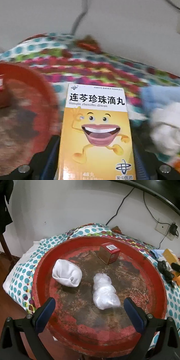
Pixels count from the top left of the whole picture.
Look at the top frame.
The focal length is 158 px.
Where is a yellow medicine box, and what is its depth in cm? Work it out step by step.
Location: (95, 137)
Edges: (61, 135), (131, 140)
Size in pixels = sqrt((131 - 61)**2 + (140 - 135)**2) = 70 px
Actual size ~ 5.2 cm
Depth = focal length * actual size / size in pixels = 158 * 5.2 / 70 = 11.7 cm
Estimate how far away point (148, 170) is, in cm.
7.6
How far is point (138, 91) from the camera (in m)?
0.322
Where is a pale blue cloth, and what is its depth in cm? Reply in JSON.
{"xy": [166, 97], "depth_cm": 26.3}
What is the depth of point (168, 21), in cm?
30.9
